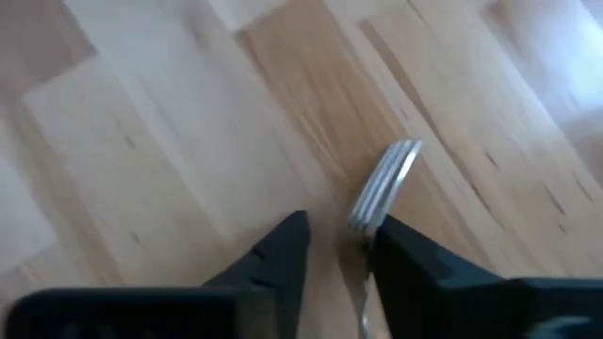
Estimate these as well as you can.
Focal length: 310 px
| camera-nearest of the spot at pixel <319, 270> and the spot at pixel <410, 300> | The spot at pixel <410, 300>. |
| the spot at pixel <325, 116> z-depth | 115 mm. |
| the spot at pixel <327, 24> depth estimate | 119 mm. |
